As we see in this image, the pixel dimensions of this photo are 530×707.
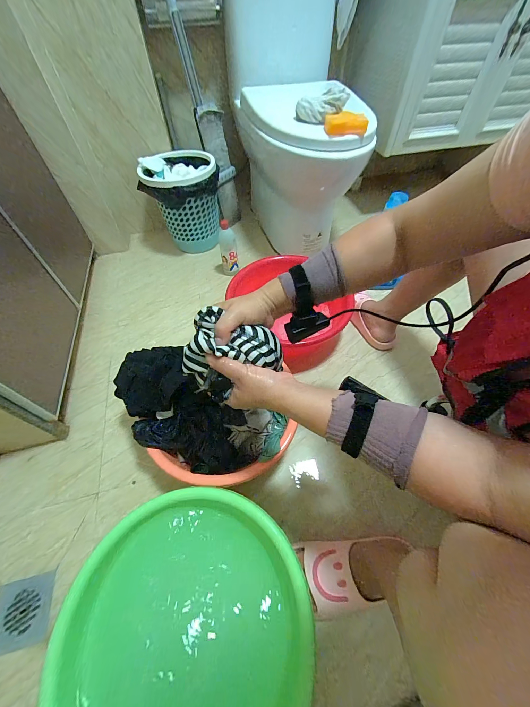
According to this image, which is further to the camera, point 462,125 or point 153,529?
point 462,125

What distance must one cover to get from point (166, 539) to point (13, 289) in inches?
27.56

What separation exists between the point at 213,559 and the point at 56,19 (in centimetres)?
132.5

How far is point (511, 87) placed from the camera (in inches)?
34.62

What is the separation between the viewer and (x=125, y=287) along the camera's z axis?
3.217ft

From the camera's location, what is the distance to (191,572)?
452 millimetres

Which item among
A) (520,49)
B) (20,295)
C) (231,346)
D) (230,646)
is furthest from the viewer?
(520,49)

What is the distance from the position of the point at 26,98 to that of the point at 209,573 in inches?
48.82

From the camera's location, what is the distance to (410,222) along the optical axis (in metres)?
0.339

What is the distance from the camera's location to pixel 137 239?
3.652ft

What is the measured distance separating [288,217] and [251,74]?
55.7 cm

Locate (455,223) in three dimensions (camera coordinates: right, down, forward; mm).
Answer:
(237, -162, 325)

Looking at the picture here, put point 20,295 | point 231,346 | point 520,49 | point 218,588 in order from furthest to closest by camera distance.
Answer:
point 520,49
point 20,295
point 218,588
point 231,346

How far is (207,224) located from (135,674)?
1129 millimetres

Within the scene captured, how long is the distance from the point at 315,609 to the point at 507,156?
663mm

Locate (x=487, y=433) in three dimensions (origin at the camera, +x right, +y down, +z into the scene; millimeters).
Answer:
(220, 79, 261)

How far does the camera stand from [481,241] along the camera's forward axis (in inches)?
12.96

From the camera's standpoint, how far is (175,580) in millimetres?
441

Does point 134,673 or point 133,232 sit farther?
point 133,232

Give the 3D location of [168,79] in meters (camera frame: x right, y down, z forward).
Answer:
(-0.343, -0.973, 0.920)

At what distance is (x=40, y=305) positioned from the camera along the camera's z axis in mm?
705

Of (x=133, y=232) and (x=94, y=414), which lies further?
(x=133, y=232)

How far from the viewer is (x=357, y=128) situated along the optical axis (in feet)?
2.134
